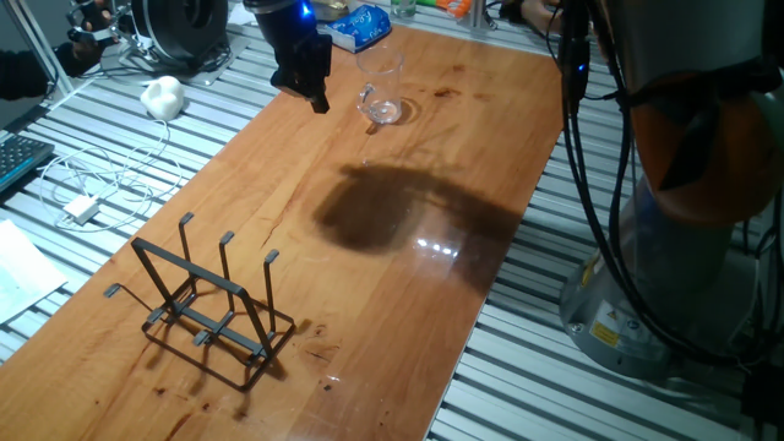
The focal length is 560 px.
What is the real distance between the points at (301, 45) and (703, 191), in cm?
52.5
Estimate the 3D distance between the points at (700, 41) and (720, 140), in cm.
8.4
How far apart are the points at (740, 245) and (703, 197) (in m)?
0.072
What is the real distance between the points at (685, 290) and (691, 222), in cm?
17.1
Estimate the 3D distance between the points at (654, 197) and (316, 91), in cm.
47.9
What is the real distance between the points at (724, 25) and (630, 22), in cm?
7.3
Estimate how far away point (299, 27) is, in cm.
72.3
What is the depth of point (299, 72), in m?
0.775
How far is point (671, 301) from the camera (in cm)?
66.4
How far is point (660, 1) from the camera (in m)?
0.463
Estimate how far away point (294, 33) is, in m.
0.726
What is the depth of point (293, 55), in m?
0.754
